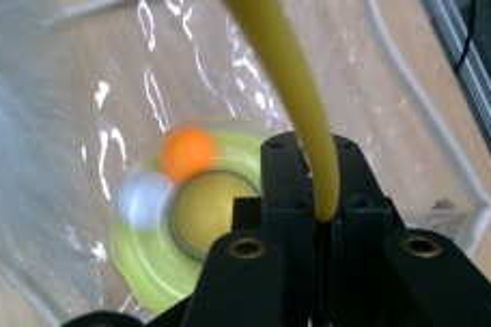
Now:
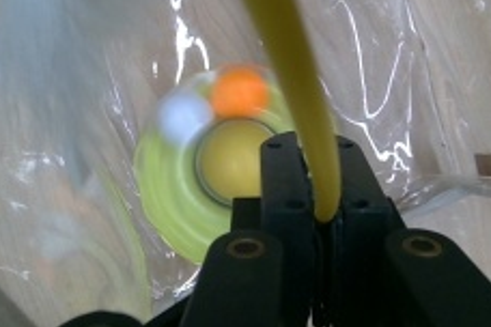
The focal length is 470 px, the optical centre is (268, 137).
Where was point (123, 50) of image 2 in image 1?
[57, 141]
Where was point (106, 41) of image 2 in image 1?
[44, 135]
